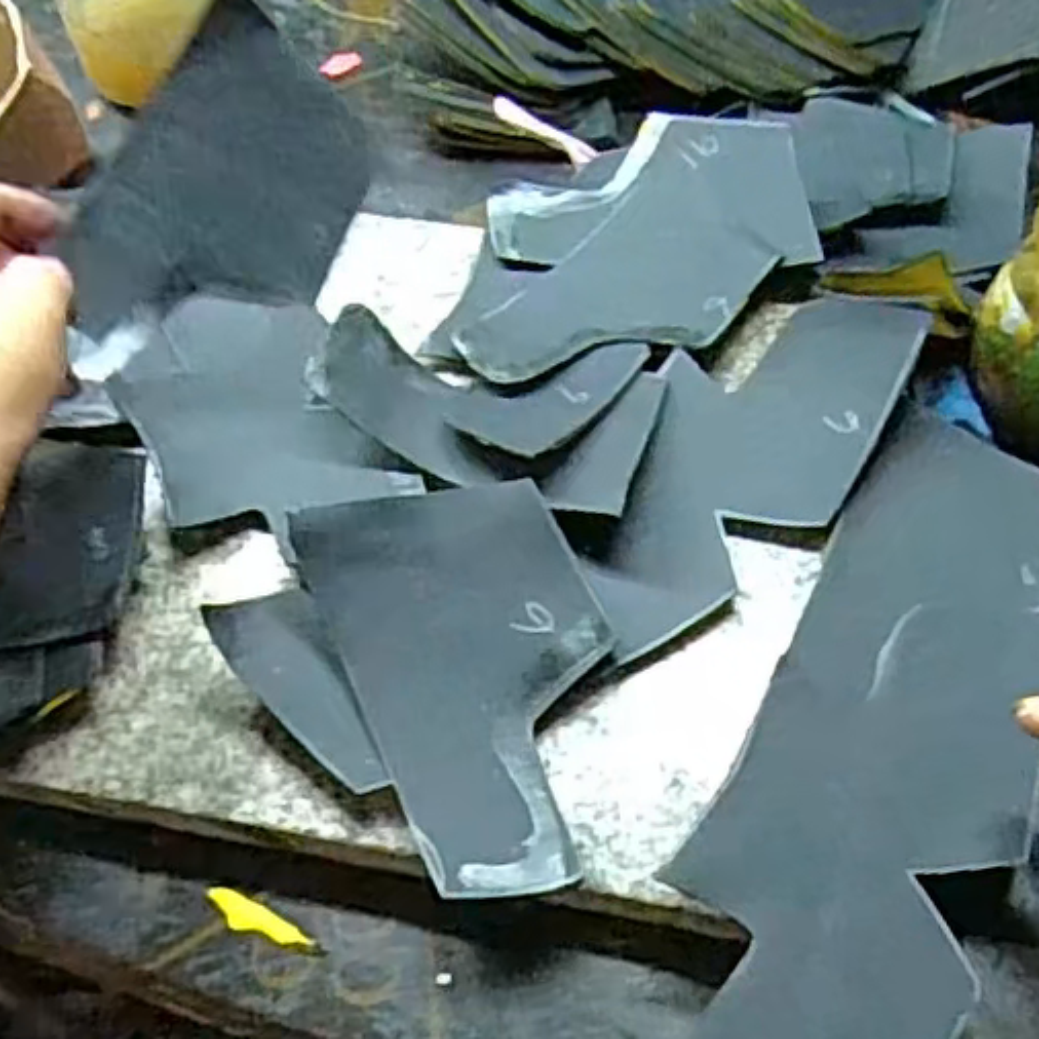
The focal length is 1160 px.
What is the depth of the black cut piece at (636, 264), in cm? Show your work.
Endpoints: (455, 328), (820, 258)
True size: about 14.9 cm
Apparent size = sqrt((820 - 455)^2 + (328 - 258)^2) = 372 px
Distance from the camera = focal length * true size / apparent size = 1160 * 14.9 / 372 = 46.5 cm
